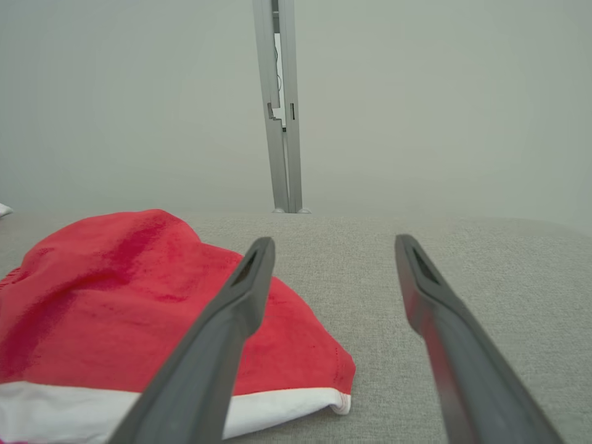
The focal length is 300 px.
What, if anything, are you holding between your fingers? Nothing
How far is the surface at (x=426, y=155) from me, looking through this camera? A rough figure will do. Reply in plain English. 689 millimeters from the camera.
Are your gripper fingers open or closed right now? Open
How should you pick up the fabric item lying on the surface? Pinch a raised fold or an edge between your fingers and lift it gently so it doesn't slip out.
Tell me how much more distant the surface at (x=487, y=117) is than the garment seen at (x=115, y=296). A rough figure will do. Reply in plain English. I'd say 397 millimeters.
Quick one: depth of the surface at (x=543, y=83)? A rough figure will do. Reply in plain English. It's roughly 581 millimeters from the lens.
